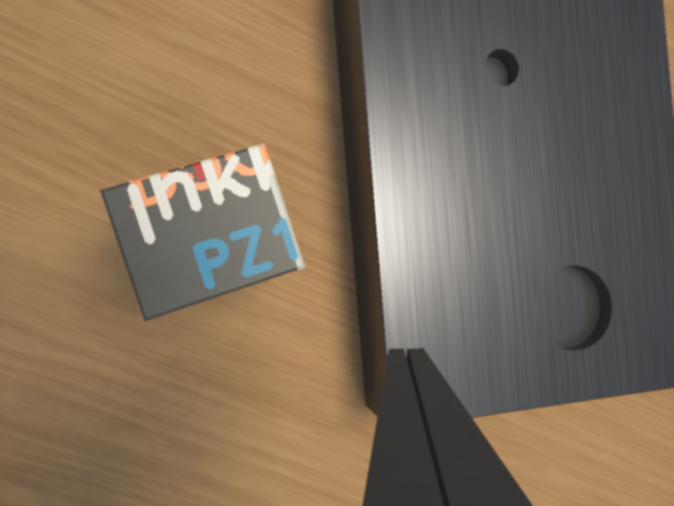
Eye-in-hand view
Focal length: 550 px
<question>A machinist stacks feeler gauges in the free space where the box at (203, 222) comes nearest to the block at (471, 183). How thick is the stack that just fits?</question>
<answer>Around 1.3 in</answer>
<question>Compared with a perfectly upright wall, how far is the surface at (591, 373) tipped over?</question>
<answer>Around 90 deg</answer>
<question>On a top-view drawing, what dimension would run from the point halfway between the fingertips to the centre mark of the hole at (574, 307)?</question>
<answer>Around 3.8 in</answer>
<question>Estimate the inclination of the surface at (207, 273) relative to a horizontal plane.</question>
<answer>Around 0 deg</answer>
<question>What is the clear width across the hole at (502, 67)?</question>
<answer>Around 0.5 in</answer>
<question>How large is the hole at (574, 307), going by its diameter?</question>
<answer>Around 1.3 in</answer>
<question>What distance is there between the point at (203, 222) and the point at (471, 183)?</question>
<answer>Around 4.1 in</answer>
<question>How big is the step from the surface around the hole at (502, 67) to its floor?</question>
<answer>Around 0.3 in</answer>
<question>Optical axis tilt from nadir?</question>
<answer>Around 12 deg</answer>
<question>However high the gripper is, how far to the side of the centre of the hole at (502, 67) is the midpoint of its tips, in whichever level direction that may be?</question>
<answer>Around 4.5 in</answer>
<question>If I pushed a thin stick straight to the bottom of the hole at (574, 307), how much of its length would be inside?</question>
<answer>Around 0.3 in</answer>
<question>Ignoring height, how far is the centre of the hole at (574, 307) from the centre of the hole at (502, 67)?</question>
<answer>Around 3.6 in</answer>
